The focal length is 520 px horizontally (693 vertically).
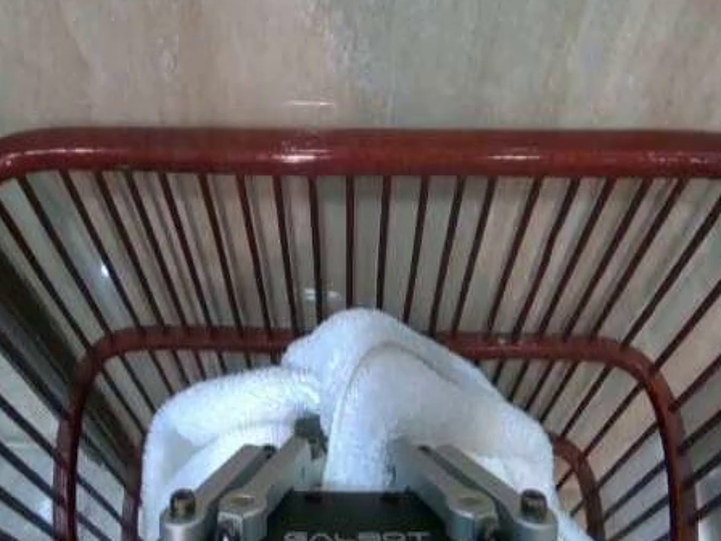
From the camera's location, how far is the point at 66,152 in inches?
9.28

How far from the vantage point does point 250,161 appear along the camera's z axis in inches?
9.34

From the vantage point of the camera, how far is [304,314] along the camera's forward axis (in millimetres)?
338

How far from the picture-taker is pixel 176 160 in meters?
0.238

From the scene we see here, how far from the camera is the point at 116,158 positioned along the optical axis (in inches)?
9.36

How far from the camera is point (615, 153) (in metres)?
0.234

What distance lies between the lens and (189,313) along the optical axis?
1.120ft

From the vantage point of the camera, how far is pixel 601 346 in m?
0.342
